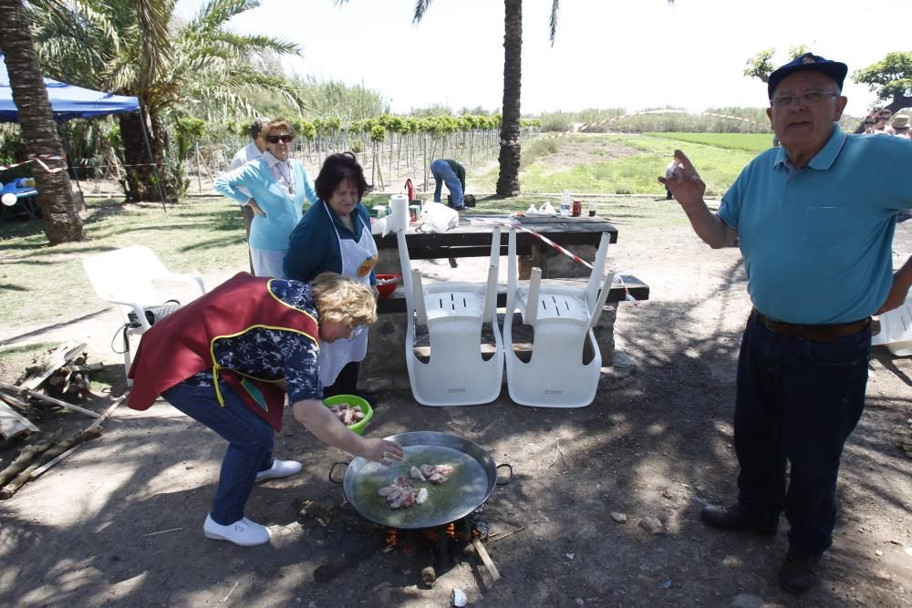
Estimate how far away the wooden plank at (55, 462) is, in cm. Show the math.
Edges: (29, 478), (78, 446)
Physical size ≈ 34.7 cm
Apparent size = √((78 - 29)² + (478 - 446)²) = 59 px
Focal length ≈ 550 px
Distance from the camera = focal length · physical size / apparent size = 550 · 34.7 / 59 = 323.5 cm
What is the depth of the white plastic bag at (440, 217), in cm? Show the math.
Edges: (421, 217), (459, 217)
Physical size ≈ 33.6 cm
Apparent size = 459 - 421 = 38 px
Distance from the camera = focal length · physical size / apparent size = 550 · 33.6 / 38 = 486.3 cm
